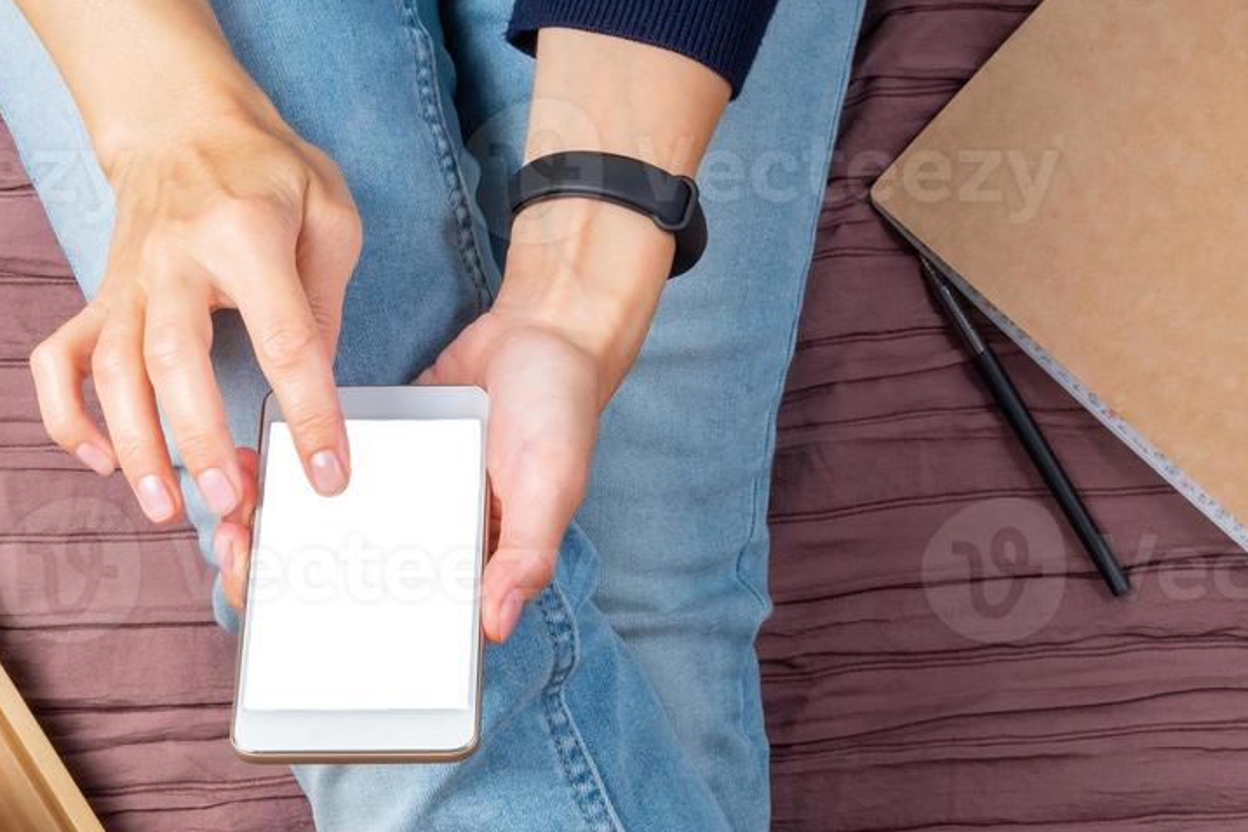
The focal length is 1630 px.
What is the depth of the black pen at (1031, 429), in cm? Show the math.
Edges: (922, 257), (1124, 596)
True span across the line of sight ≈ 21.6 cm
Span in pixels = sqrt((1124 - 922)^2 + (596 - 257)^2) = 395 px
Distance = focal length * true span / span in pixels = 1630 * 21.6 / 395 = 89.1 cm
